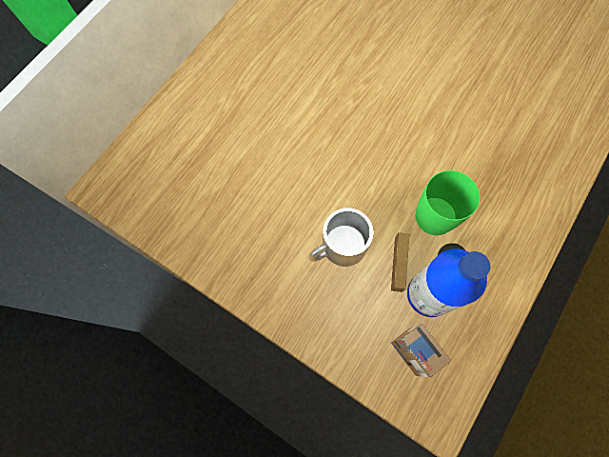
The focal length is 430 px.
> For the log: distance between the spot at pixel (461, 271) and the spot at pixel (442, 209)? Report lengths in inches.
9.1 inches
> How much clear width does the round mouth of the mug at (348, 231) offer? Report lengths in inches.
2.4 inches
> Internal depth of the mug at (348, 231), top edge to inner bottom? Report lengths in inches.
2.6 inches
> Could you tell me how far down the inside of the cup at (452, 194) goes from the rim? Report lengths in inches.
3.4 inches
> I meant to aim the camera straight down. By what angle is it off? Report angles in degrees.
18 degrees
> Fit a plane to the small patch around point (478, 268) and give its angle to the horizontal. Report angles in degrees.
0 degrees
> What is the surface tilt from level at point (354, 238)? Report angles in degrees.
0 degrees
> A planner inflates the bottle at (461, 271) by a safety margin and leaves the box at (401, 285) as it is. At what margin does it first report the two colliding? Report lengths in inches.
0.3 inches
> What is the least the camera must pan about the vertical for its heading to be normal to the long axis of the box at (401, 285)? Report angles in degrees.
82 degrees
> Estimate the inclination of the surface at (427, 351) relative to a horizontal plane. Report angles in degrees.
0 degrees
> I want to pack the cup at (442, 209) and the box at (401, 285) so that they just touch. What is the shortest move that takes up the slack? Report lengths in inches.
1.0 inches
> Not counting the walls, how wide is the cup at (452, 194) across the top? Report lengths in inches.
2.8 inches
